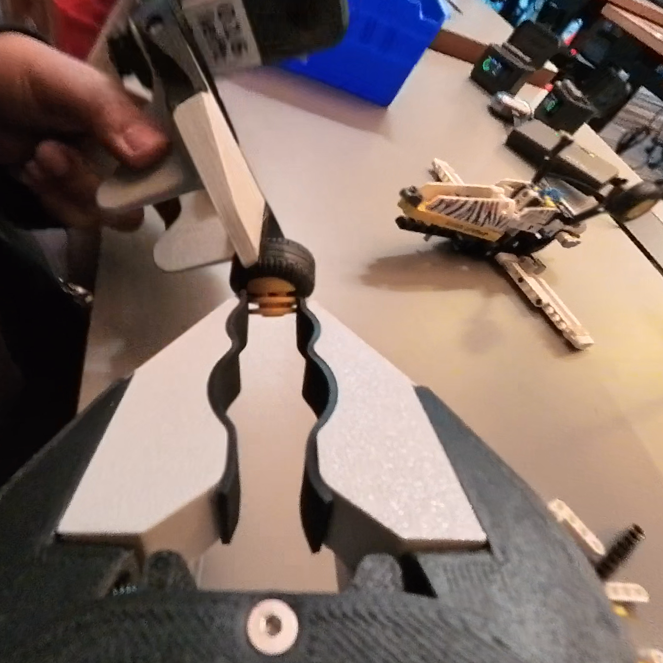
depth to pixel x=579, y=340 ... 36 centimetres
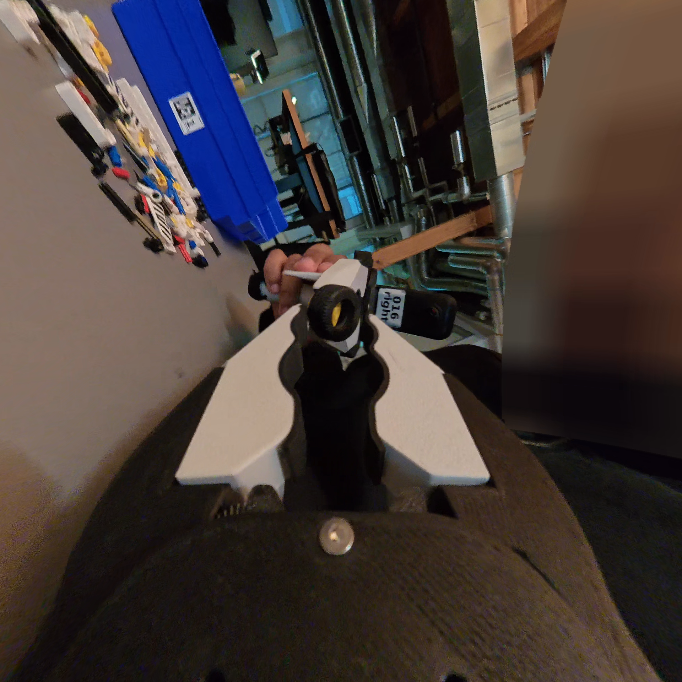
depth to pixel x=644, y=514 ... 17 centimetres
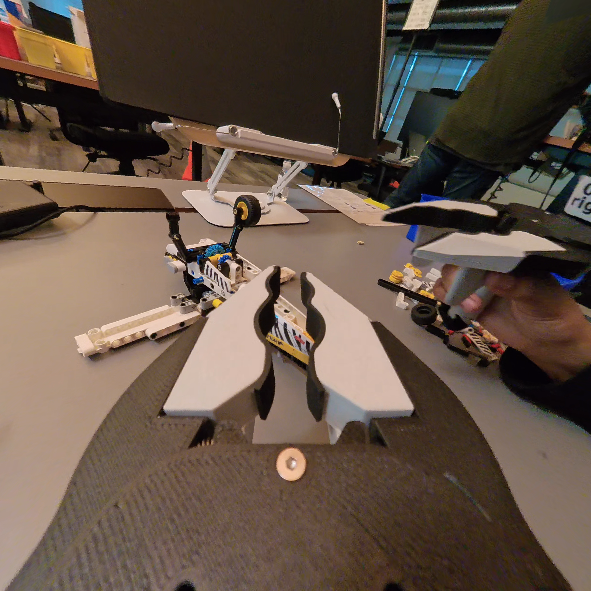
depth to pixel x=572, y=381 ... 22 centimetres
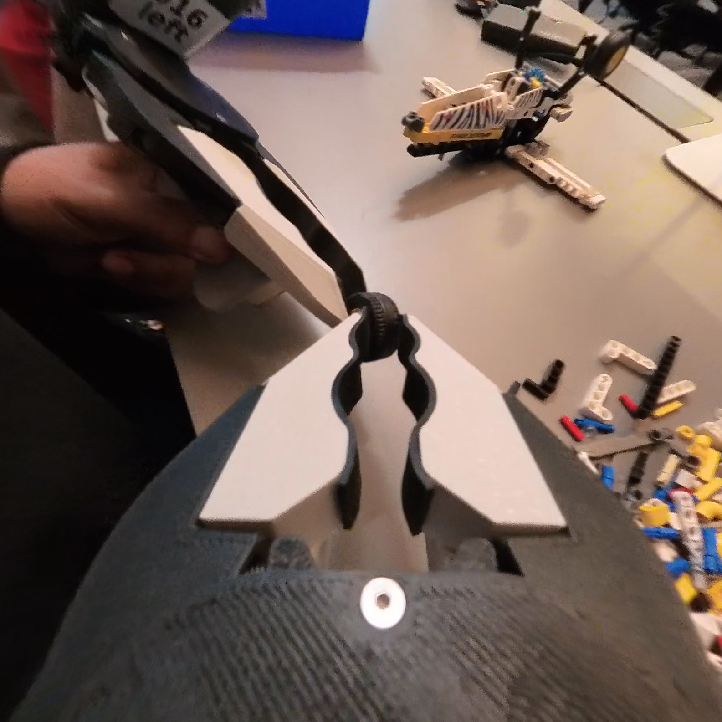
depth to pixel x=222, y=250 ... 16 centimetres
